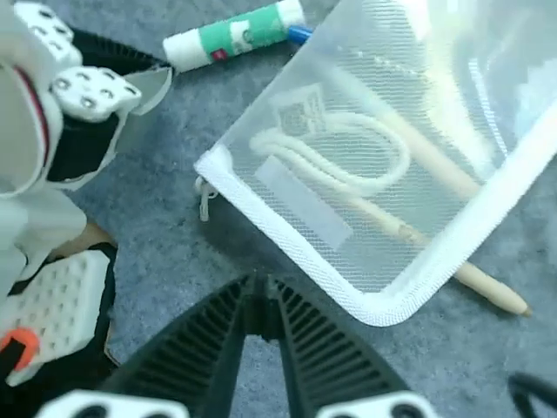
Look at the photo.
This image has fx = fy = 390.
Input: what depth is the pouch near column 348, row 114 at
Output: ~21.5 centimetres
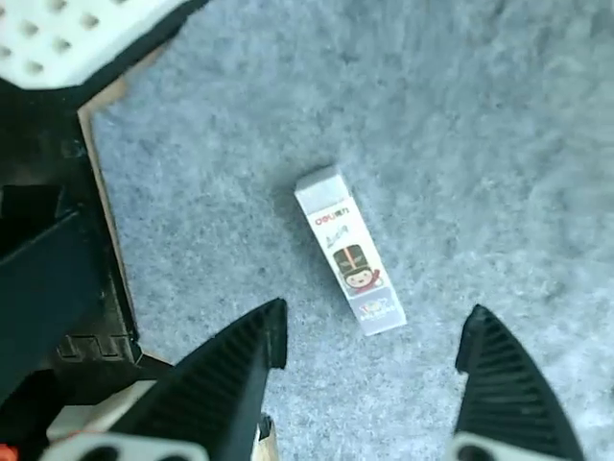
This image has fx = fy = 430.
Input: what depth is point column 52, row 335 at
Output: ~13.2 centimetres
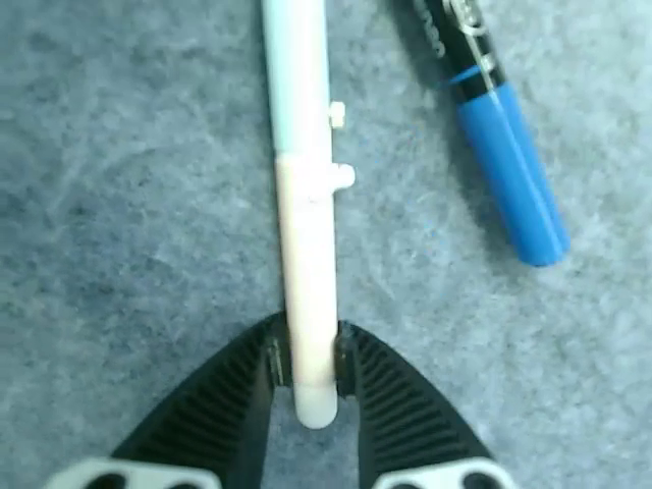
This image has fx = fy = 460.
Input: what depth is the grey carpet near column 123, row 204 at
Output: ~10.7 centimetres
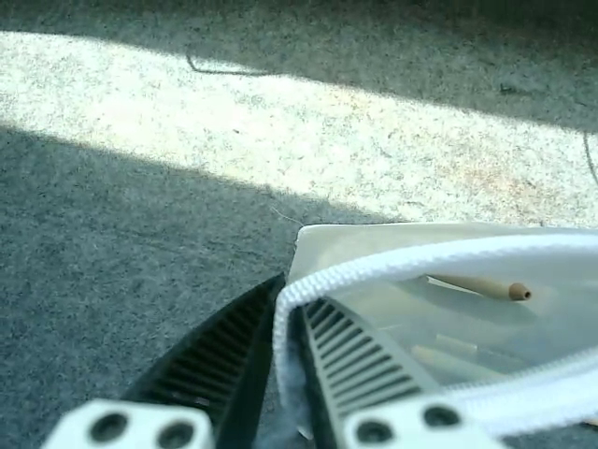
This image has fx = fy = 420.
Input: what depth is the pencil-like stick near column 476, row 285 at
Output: ~26.7 centimetres
